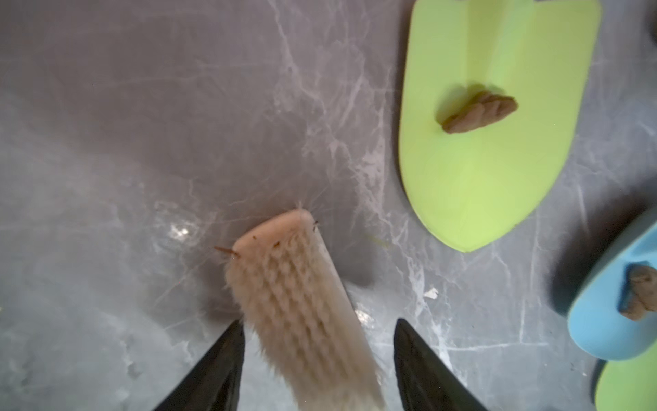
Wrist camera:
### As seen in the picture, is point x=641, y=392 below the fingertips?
Yes

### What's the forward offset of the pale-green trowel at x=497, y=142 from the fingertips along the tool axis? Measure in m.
0.036 meters

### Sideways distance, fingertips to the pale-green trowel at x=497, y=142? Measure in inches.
Right: 3.0 inches

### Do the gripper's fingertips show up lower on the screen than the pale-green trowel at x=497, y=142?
Yes

